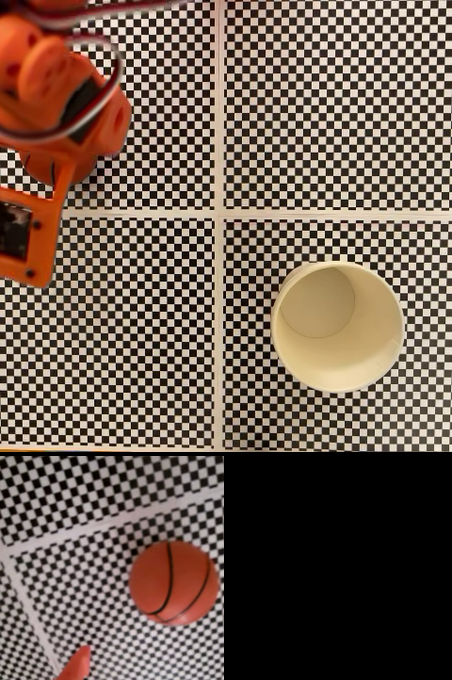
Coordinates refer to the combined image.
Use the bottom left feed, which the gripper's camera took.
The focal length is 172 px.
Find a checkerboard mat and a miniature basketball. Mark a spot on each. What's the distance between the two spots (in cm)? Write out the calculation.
Checkerboard mat: pixel (79, 500), depth: about 13.2 cm
Miniature basketball: pixel (173, 583), depth: about 10.2 cm
Gap in the image plane: about 8.5 cm
Depth gap = 13.2 - 10.2 = 3.0 cm
Total distance = sqrt(gap in the image plane^2 + depth gap^2) = sqrt(8.5^2 + 3.0^2) = 9.0 cm
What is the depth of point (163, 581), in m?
0.11
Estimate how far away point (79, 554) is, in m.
0.15
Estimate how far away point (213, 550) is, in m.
0.15
